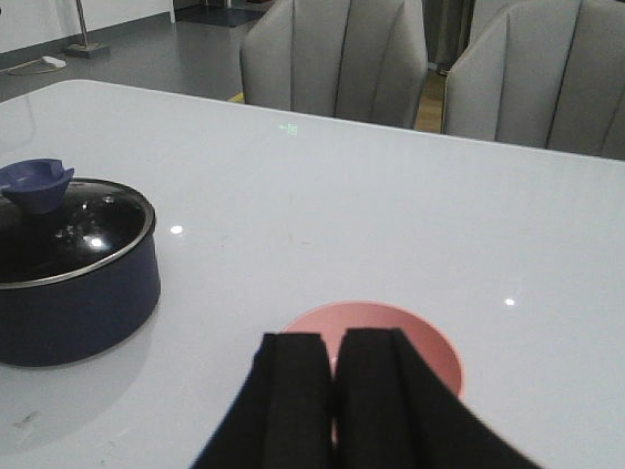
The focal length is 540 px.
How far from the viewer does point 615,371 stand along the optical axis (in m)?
0.449

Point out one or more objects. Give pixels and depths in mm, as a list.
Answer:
- pink bowl (439, 354): 402 mm

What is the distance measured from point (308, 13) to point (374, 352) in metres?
1.370

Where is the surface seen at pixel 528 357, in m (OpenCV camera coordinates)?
(0.181, 0.103, 0.461)

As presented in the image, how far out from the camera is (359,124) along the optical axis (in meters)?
0.924

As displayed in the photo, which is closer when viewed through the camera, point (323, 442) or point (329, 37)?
point (323, 442)

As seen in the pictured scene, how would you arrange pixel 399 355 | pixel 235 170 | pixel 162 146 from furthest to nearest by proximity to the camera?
pixel 162 146 > pixel 235 170 > pixel 399 355

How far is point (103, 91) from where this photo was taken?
3.436ft

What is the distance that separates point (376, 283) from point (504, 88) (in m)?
0.815

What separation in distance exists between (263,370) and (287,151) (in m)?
0.742

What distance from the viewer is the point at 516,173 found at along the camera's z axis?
0.771 metres

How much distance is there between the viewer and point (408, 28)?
4.035 feet

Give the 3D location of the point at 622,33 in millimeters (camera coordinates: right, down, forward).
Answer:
(621, -402, 1086)

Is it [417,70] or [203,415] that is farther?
[417,70]

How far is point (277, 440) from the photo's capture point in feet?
0.259

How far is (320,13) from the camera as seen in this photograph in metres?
1.348

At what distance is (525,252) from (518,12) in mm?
774

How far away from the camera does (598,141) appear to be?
44.53 inches
